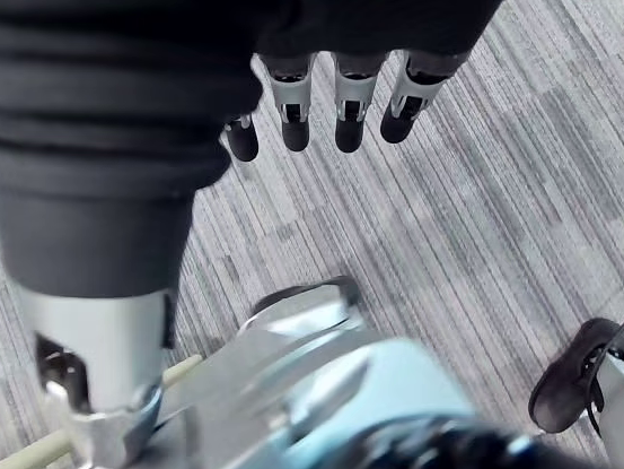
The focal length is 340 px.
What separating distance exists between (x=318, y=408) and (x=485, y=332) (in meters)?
0.508

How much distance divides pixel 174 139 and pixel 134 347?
4.9cm

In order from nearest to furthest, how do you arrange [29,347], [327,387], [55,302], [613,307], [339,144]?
[55,302] < [327,387] < [339,144] < [613,307] < [29,347]

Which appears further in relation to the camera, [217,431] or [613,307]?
[613,307]

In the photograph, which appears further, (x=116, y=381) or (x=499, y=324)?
(x=499, y=324)

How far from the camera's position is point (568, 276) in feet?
1.799

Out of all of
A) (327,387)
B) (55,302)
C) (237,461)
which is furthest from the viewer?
(327,387)

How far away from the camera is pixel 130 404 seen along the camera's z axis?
0.278ft

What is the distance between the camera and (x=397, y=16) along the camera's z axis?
6.3cm

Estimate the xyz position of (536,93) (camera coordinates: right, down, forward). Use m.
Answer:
(0.371, -0.234, 0.572)

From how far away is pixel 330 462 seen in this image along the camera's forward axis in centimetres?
12.8

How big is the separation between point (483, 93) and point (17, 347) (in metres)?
1.055

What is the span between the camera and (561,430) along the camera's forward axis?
0.531 meters

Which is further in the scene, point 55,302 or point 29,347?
point 29,347

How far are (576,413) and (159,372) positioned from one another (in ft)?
2.157

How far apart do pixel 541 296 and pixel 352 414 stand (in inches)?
21.19

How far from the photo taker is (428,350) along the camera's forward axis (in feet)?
1.881

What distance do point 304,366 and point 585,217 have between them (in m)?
0.586

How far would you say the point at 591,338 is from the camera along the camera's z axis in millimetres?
512

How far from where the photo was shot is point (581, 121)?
559 mm

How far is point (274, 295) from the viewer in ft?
2.033

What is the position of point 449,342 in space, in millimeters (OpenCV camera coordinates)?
(227, 179, 569)

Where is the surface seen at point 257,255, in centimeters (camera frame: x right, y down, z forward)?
(-10.1, 3.9, 62.9)
